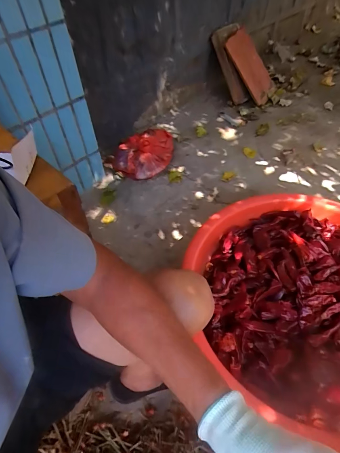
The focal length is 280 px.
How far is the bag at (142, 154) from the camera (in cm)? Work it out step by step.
Endpoints: (114, 154), (172, 154)
Real size ≈ 25.3 cm
Size in the image = 172 - 114 = 58 px
Depth = focal length × real size / size in the image = 280 × 25.3 / 58 = 122.1 cm
